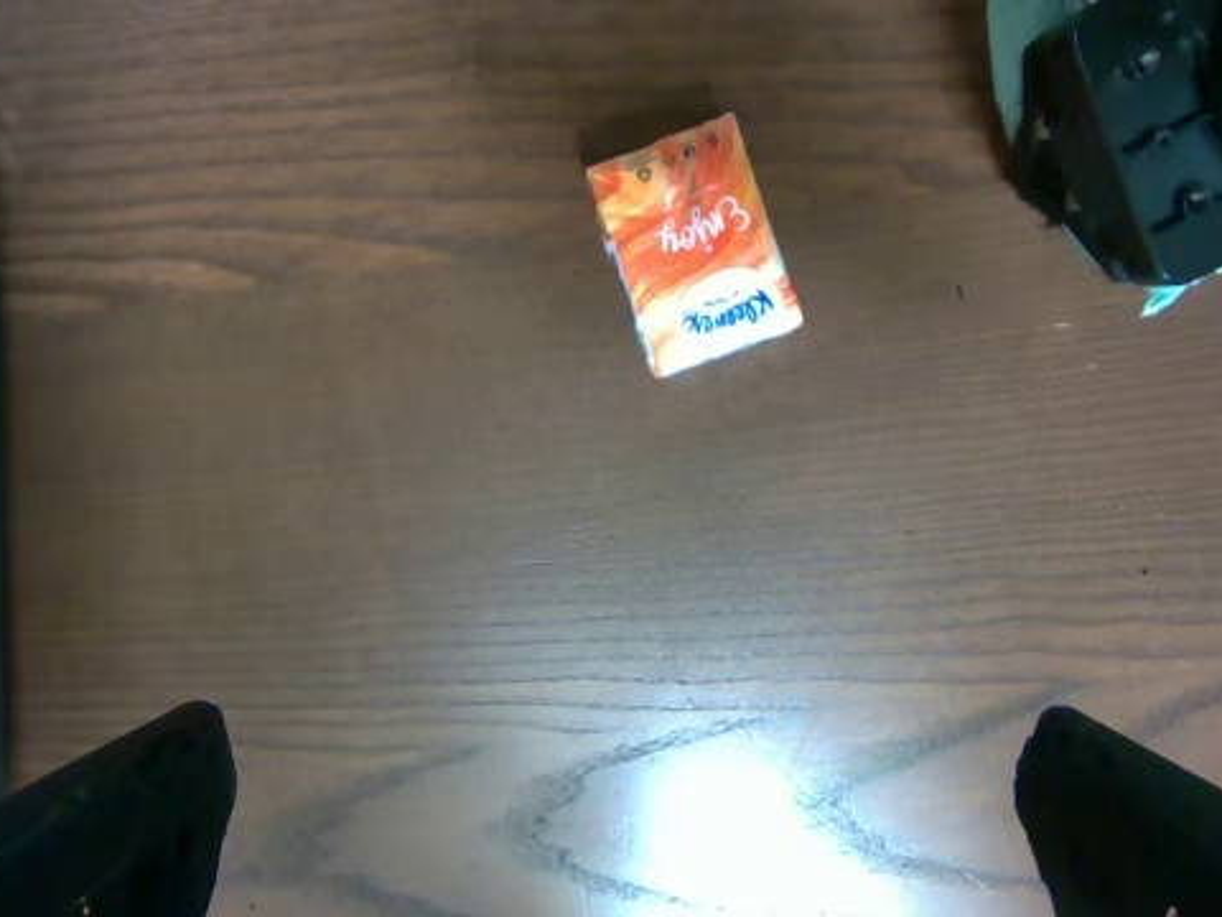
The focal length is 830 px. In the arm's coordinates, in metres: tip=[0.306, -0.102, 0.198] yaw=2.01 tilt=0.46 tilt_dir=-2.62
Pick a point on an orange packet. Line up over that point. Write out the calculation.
Orange packet: at (691, 240)
Where the gripper would land: (639, 554)
Offset right in the picture ≈ 0.016 m
Offset up in the picture ≈ 0.106 m
Picture right, in the arm's axes = (cos(yaw), sin(yaw)) = (cos(2.01), sin(2.01)) = (-0.425, 0.905)
Picture up, in the arm's axes = (-sin(yaw), cos(yaw)) = (-0.905, -0.425)
Move = offset right × picture right + offset up × picture up = 0.016 × (-0.425, 0.905) + 0.106 × (-0.905, -0.425) = (-0.103, -0.031) m
Goal = tip + move = (0.306, -0.102) + (-0.103, -0.031) = (0.203, -0.133) m
Distance to move = √((-0.103)² + (-0.031)²) = 0.108 m
Lined up already (within 0.02 m)? 0.108 ≥ 0.02, so no
